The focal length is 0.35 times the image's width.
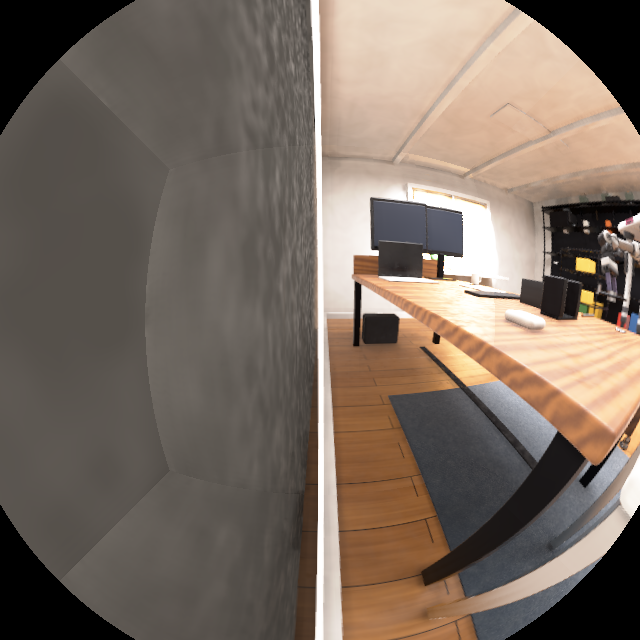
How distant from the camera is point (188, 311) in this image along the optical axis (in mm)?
117

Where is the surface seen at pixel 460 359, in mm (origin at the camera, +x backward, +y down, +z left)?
(-1923, 400, -1424)

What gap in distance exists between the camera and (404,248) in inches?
65.86

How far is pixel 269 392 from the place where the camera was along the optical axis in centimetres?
31.4

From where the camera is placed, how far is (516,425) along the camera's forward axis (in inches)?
35.34

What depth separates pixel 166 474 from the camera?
0.075 m

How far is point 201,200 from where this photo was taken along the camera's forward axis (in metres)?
0.119

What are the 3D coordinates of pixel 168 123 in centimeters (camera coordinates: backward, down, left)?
(-6.4, -10.4, 8.0)

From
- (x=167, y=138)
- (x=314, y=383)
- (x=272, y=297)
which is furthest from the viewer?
(x=314, y=383)

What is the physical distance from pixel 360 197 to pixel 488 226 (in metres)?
2.459

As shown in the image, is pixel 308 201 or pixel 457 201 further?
pixel 457 201

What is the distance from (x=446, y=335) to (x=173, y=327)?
54.0 centimetres

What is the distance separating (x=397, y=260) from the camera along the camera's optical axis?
66.95 inches

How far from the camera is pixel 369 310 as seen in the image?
3.568 metres

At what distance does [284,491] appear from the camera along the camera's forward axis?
0.359m

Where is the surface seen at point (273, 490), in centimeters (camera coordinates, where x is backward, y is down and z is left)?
(-27.9, 27.4, 7.5)

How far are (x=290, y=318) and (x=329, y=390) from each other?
98.4 cm

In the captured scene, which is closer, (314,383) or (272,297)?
(272,297)

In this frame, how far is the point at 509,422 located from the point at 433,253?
5.060ft

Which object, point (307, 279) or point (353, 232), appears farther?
point (353, 232)

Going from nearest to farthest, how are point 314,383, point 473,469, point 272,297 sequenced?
point 272,297
point 473,469
point 314,383

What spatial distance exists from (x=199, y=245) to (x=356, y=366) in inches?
74.77

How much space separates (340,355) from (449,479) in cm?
155.4
